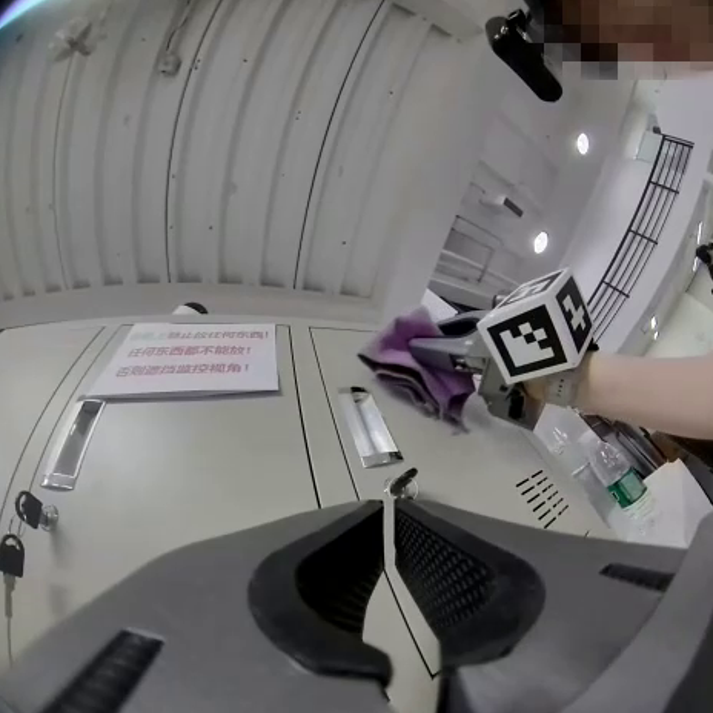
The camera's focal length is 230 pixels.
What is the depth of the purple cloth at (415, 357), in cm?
29.2
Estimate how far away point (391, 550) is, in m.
0.154
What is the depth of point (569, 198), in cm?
335.5
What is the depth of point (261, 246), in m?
1.088
